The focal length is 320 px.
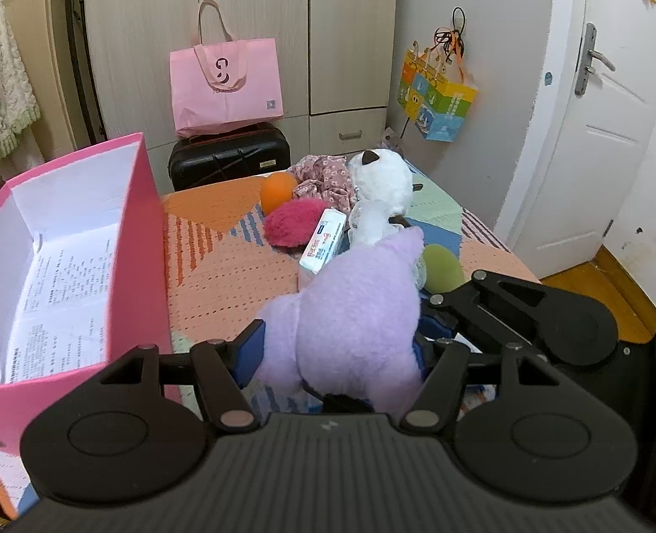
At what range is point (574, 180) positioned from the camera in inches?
30.15

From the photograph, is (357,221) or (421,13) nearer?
(357,221)

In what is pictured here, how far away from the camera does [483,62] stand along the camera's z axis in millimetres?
636

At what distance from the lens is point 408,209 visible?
0.333m

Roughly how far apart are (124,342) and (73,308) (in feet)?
0.608

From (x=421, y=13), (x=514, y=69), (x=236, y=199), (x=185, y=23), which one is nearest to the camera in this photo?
(x=236, y=199)

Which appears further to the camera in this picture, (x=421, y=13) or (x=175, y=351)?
(x=421, y=13)

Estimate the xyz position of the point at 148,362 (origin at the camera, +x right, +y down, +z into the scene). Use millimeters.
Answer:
(-53, 29, 79)

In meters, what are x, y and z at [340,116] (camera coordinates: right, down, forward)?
(0.046, -0.554, 1.078)

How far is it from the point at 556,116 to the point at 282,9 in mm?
842

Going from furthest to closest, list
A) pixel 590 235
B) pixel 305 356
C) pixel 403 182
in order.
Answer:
pixel 590 235 → pixel 403 182 → pixel 305 356

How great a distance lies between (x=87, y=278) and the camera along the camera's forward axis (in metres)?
0.261

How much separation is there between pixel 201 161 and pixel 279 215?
1.954 ft

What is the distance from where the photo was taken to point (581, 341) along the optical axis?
0.103 metres

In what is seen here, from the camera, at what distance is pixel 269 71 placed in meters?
0.749

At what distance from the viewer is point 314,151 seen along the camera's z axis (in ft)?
3.713

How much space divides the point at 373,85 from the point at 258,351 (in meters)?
1.175

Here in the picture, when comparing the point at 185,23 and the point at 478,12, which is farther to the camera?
the point at 185,23

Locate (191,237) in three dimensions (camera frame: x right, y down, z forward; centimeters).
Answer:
(-14.7, -3.0, 31.7)

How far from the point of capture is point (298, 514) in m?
0.038

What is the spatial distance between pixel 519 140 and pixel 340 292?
76.3cm

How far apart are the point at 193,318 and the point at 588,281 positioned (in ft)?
5.433

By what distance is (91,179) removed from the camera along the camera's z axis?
27.3 centimetres
